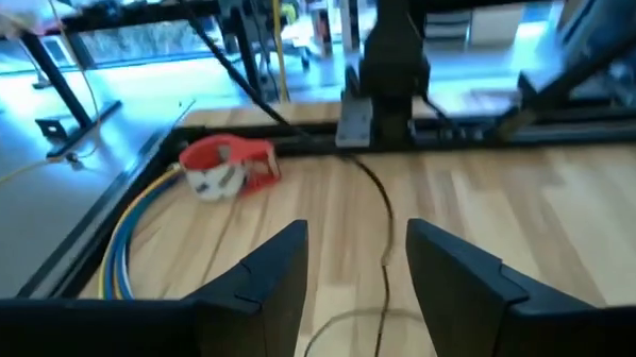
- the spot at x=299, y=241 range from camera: 9 centimeters
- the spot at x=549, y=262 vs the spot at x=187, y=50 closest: the spot at x=549, y=262
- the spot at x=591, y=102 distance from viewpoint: 49 centimeters
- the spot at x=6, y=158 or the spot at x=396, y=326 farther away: the spot at x=6, y=158
